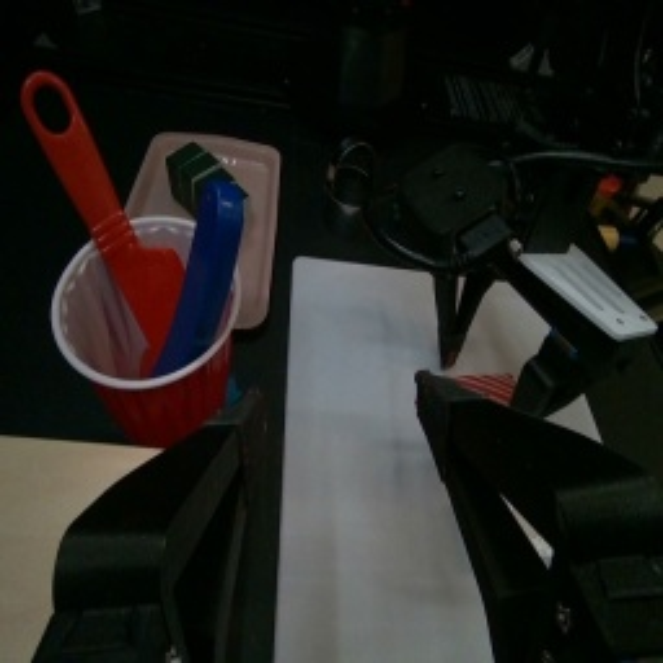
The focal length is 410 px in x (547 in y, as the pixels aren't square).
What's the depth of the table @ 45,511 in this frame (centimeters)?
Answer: about 16.1cm
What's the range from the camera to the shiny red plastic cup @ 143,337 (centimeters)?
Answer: about 27.3cm
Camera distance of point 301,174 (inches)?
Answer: about 18.8in
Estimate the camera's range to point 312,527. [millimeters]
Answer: about 281mm
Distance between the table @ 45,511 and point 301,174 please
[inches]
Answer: about 14.9in
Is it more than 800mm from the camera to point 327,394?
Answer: nope
